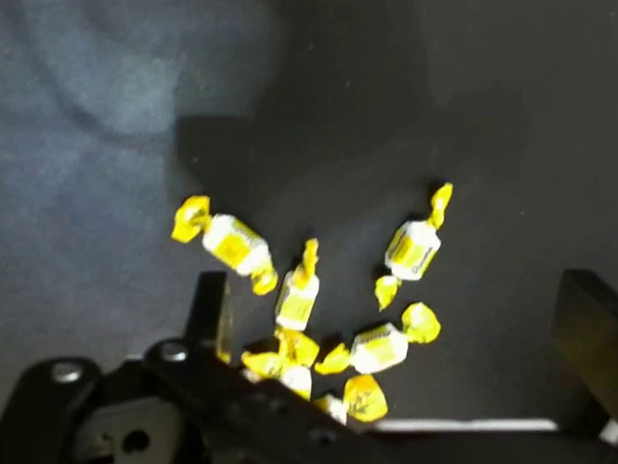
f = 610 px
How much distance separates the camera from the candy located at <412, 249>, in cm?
Approx. 26.1 centimeters
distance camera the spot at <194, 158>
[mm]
Approx. 244 millimeters
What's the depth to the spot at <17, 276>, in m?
Approx. 0.249 meters
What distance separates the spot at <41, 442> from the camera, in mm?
Approx. 88 millimeters
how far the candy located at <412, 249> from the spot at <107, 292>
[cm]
Approx. 13.3 centimeters
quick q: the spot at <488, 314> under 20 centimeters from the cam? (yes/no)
No
